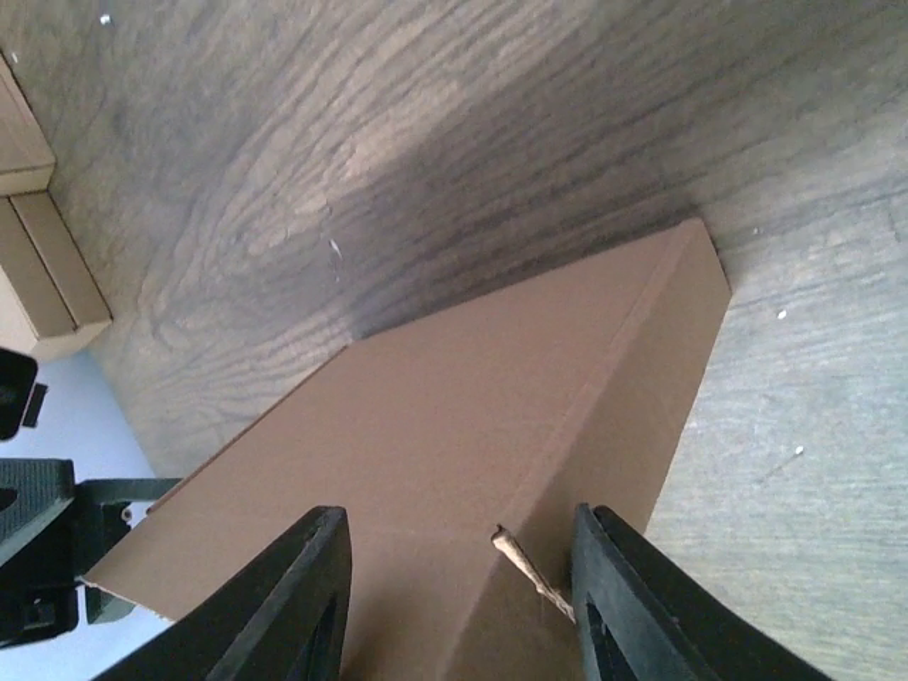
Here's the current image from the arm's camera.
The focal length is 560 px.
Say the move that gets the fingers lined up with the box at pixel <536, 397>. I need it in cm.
1.7 cm right, 0.7 cm up
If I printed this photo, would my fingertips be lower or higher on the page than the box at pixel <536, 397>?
Lower
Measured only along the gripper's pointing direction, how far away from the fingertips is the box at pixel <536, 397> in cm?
Approximately 3.7 cm
